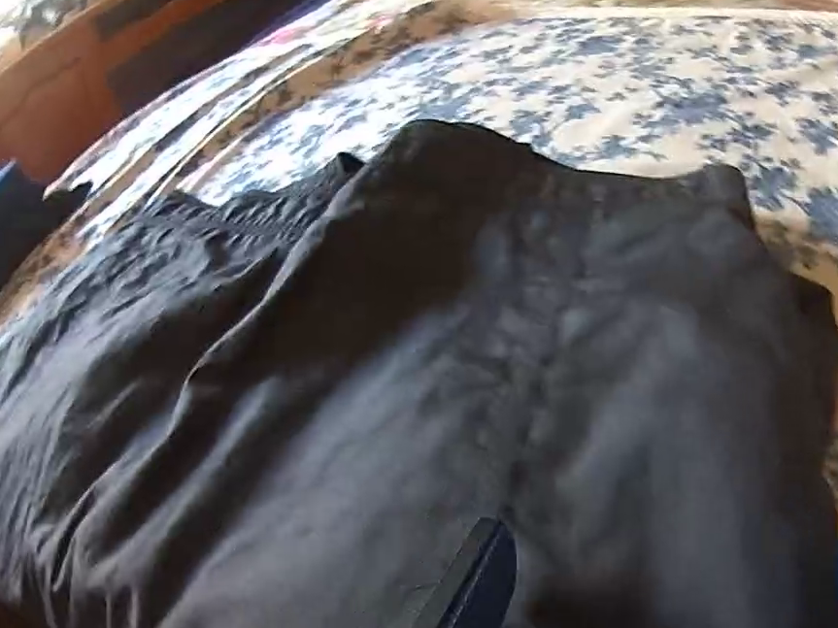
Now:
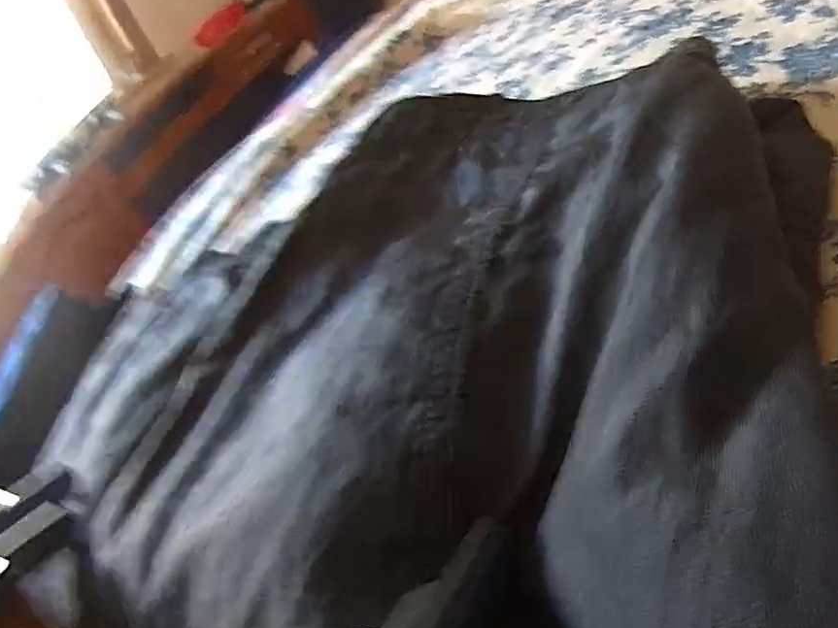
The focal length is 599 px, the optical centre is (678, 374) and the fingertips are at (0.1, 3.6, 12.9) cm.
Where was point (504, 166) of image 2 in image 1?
[536, 257]
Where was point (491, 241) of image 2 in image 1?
[534, 363]
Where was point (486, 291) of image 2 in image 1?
[527, 413]
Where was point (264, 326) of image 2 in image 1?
[280, 362]
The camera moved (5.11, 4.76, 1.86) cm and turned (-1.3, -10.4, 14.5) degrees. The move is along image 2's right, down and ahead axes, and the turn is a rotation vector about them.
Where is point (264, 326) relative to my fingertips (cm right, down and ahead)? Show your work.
In image 1: (280, 362)
Lens distortion: too large to triangulate
Depth: about 20.4 cm
Right of the camera: about -17.1 cm
Down from the camera: about -2.0 cm
Offset = (right, down, depth) - fingertips = (-17.1, -2.0, 20.4) - (0.1, 3.6, 12.9) = (-17.2, -5.6, 7.5) cm
Between the fingers? no
